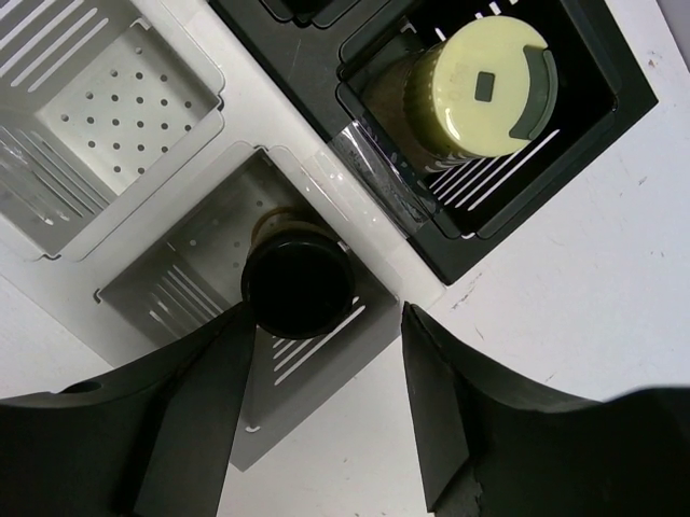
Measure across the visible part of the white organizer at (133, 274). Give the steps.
True size ≈ 10.5 cm
Edge pixels: (43, 307), (286, 98)
Apparent size = √((286 - 43)² + (307 - 98)²) = 321 px
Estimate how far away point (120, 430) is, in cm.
6.1
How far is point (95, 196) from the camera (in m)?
0.202
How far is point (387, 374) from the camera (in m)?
0.310
